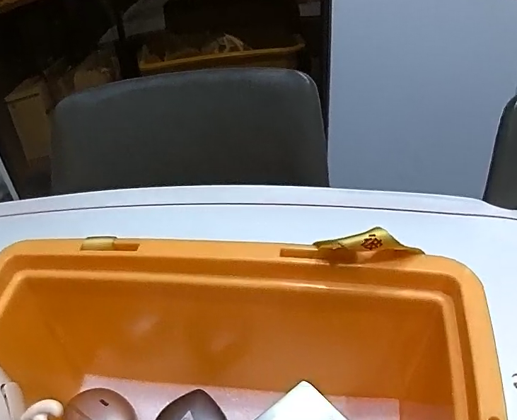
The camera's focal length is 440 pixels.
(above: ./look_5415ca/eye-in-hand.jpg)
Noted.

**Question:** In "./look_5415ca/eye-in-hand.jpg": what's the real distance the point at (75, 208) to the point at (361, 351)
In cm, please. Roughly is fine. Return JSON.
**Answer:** {"answer_cm": 43}

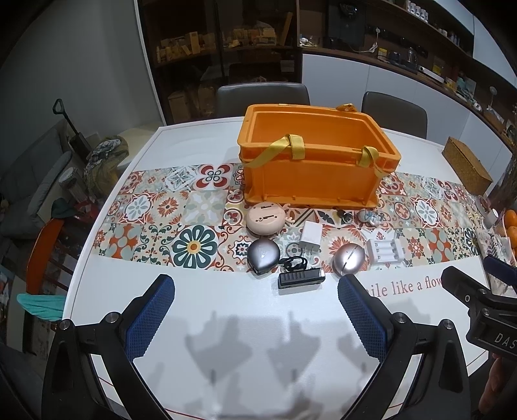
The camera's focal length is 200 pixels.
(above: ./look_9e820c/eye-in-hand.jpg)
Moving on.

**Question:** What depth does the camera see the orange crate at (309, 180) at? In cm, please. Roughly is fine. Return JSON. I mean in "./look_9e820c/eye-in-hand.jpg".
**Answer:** {"answer_cm": 35}

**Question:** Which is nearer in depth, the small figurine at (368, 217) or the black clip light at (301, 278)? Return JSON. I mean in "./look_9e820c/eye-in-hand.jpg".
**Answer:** {"answer": "black clip light"}

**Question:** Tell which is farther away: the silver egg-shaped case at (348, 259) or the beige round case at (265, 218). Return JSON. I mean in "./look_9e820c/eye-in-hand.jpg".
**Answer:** {"answer": "beige round case"}

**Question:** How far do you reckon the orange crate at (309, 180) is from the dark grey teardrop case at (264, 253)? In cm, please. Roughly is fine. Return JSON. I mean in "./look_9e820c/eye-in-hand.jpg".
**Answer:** {"answer_cm": 16}

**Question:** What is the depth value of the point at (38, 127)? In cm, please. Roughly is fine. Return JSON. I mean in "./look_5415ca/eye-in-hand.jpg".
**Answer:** {"answer_cm": 109}

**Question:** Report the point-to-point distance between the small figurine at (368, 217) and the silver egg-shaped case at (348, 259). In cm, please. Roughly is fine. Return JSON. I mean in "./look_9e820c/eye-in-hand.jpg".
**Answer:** {"answer_cm": 11}

